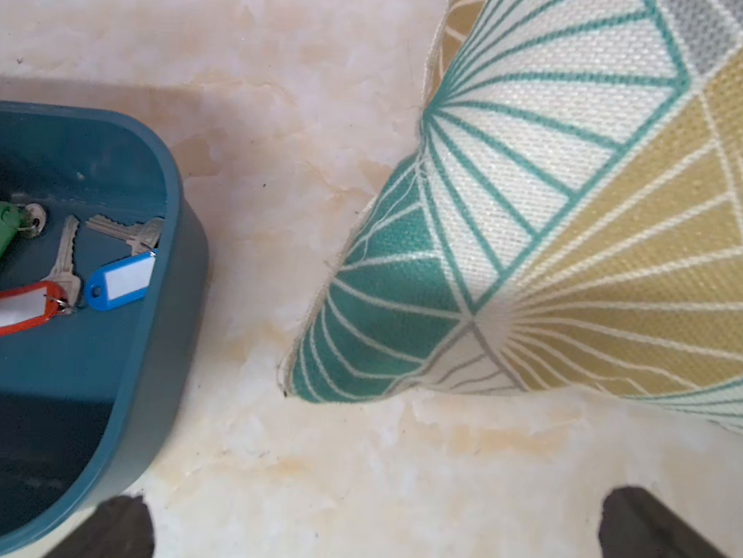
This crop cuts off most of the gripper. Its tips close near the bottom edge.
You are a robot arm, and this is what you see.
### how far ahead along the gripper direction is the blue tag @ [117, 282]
Around 156 mm forward.

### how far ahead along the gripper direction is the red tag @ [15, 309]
Around 148 mm forward.

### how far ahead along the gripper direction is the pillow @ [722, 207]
Around 48 mm forward.

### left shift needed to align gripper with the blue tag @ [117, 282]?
Yes.

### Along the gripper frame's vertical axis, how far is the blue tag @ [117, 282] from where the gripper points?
You'd move 38 mm down.

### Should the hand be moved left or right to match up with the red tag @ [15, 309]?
I'm going with left.

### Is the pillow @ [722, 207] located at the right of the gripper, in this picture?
Yes.

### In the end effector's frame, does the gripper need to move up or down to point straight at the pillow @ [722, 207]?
The gripper should go up.

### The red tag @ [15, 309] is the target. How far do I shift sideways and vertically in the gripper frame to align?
Go 185 mm left and 48 mm down.

